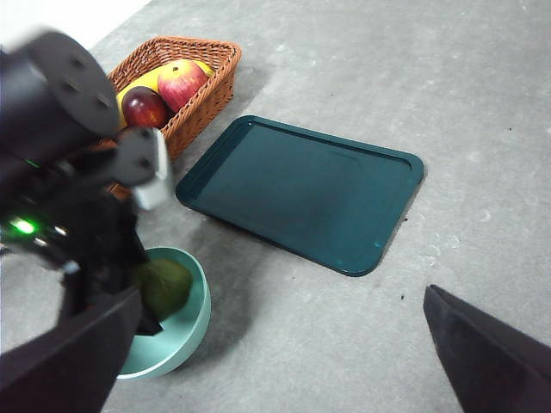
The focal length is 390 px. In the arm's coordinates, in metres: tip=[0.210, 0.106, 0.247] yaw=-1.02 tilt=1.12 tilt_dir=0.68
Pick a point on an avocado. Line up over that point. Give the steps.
Avocado: at (161, 286)
Spot straight below the gripper: below the image
Gap right in the image ≈ -0.146 m
Gap up in the image ≈ 0.110 m
Image right, in the arm's axes = (cos(yaw), sin(yaw)) = (cos(-1.02), sin(-1.02)) = (0.523, -0.852)
Image up, in the arm's axes = (-sin(yaw), cos(yaw)) = (0.852, 0.523)
Move = gap right · image right + gap up · image up = -0.146 · (0.523, -0.852) + 0.110 · (0.852, 0.523) = (0.017, 0.182) m
New position = tip + move = (0.210, 0.106) + (0.017, 0.182) = (0.227, 0.288) m
Length of the move = √(0.017² + 0.182²) = 0.183 m
Lined up to begin with (within 0.02 m)? 0.183 ≥ 0.02, so no
